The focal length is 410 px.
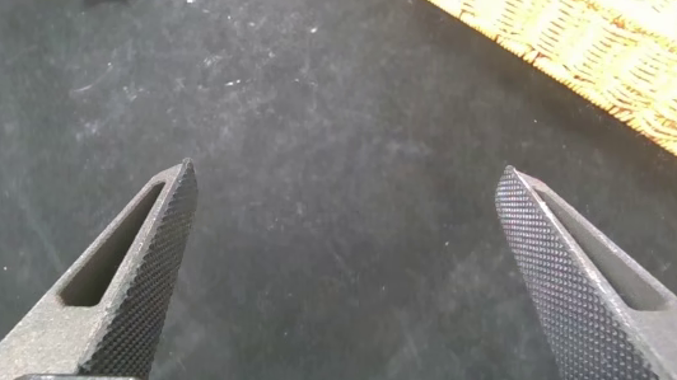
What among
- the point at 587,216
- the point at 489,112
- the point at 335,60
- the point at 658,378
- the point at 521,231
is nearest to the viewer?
the point at 658,378

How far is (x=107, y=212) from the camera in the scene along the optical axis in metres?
0.270

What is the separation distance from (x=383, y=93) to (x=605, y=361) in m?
0.229

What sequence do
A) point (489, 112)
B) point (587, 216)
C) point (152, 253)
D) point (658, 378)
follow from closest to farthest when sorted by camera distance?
point (658, 378) < point (152, 253) < point (587, 216) < point (489, 112)

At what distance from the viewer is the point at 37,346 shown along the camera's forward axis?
0.232 ft

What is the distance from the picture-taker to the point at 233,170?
0.275 meters

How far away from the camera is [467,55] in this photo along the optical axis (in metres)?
0.293

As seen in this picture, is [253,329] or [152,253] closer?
[152,253]

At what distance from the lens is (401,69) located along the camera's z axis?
11.54 inches

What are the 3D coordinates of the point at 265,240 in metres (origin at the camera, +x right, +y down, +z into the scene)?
(-0.045, 0.031, 0.252)

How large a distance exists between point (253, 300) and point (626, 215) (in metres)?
0.219

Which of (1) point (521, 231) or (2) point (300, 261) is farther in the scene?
(2) point (300, 261)

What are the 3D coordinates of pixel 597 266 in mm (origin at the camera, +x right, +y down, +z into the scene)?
(58, 17, 95)

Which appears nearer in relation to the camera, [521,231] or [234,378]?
[521,231]

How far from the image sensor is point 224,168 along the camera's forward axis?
0.276 metres

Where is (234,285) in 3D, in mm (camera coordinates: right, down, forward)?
(-62, 57, 243)

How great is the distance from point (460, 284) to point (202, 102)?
0.215m

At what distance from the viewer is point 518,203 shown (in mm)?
120

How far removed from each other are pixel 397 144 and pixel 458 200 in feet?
0.173

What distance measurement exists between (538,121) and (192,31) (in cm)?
26.6

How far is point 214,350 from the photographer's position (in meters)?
0.228

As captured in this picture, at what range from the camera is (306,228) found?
0.836 ft

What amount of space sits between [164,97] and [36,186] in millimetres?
112
